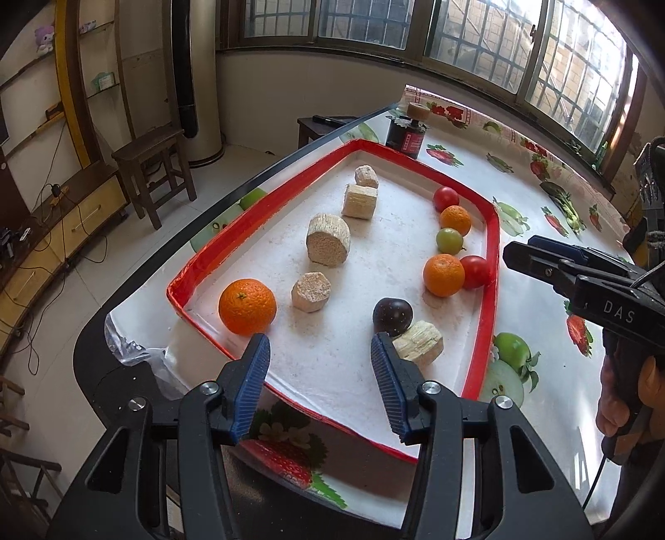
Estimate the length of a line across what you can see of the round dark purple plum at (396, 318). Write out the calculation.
Actual size ≈ 2.7 cm
Edge pixels: (372, 312), (411, 322)
Size in pixels = sqrt((411 - 372)^2 + (322 - 312)^2) = 40 px
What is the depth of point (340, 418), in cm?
13.8
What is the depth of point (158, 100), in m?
1.236
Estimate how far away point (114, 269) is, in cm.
103.9
